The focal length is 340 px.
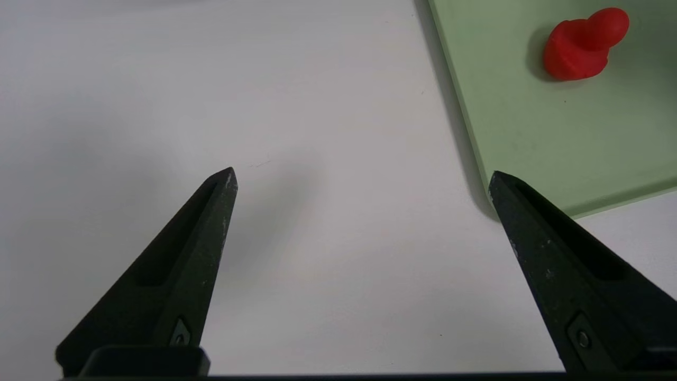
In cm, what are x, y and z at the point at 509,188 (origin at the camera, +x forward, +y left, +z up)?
(10.7, -5.4, 0.1)

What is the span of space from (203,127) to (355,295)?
0.16m

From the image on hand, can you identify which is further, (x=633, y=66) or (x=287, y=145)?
(x=633, y=66)

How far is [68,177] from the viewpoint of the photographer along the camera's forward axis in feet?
0.74

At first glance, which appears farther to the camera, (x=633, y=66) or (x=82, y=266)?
(x=633, y=66)

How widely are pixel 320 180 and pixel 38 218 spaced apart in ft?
0.62

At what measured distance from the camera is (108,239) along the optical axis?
0.22 meters

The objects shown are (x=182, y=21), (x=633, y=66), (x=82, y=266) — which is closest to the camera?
(x=82, y=266)

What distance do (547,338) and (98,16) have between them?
393mm

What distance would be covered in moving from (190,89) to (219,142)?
4.3cm

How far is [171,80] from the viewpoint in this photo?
239mm

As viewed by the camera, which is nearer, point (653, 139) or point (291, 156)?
point (291, 156)

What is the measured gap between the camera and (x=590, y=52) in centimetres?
24.0

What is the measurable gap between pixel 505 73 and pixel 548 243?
21.5 cm

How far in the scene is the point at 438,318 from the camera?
235 mm

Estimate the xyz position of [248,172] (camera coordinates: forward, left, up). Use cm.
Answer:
(23.6, 6.2, 1.4)

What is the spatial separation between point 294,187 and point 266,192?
1.9cm

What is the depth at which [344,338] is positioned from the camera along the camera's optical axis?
229 millimetres

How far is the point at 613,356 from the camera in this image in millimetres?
67

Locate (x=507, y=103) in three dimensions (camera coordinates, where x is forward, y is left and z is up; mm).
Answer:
(256, -128, 67)

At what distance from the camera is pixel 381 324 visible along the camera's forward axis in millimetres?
232

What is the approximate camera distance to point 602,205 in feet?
0.82

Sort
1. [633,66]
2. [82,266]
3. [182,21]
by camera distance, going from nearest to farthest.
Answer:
1. [82,266]
2. [182,21]
3. [633,66]
